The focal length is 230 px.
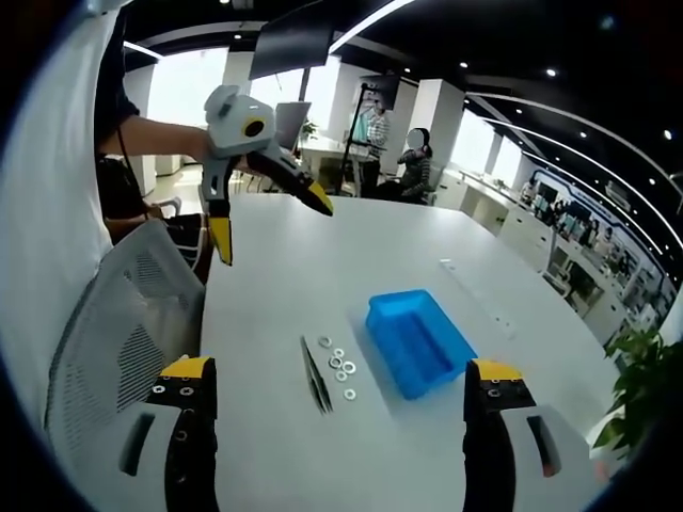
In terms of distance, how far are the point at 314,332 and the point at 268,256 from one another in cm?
21.2

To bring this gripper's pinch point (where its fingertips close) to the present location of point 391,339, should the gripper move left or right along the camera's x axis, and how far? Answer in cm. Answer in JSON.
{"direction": "right", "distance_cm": 6.3}

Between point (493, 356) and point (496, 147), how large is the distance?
20.398ft

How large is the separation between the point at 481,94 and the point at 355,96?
305.2 cm

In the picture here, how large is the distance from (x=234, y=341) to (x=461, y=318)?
42.8 centimetres

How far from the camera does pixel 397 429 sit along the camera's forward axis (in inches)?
8.66

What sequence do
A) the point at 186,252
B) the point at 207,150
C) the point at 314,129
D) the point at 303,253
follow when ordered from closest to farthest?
the point at 207,150 → the point at 303,253 → the point at 186,252 → the point at 314,129

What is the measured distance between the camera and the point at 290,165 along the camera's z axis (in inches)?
10.54

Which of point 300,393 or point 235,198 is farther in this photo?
point 235,198

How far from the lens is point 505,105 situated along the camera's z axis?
2856 mm

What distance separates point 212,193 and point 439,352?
1.298 ft

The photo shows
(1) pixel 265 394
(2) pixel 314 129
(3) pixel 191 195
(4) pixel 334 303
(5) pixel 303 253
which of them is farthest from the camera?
(2) pixel 314 129

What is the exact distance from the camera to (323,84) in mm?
3181

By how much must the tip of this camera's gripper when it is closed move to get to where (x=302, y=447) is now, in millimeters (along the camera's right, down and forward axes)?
(-49, 146, 60)

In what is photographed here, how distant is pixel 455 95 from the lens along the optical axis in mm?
3020

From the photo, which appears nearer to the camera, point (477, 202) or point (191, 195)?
point (191, 195)

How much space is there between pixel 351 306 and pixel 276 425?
0.240 metres

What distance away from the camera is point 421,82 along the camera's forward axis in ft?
10.640

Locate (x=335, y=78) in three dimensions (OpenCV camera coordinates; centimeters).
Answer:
(-13.3, -339.6, 316.8)

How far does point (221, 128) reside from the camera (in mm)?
184

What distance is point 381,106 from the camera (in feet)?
5.159

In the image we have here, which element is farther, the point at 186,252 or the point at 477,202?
the point at 477,202

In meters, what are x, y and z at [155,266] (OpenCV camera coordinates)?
(-0.273, 0.007, 0.245)

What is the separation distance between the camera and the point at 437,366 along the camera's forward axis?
0.309m

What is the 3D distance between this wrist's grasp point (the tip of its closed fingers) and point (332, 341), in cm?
20.8

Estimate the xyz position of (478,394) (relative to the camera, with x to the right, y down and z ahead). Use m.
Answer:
(0.057, 0.056, 0.070)

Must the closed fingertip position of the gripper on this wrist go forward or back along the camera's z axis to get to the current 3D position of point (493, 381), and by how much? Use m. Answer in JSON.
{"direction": "back", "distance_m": 0.051}
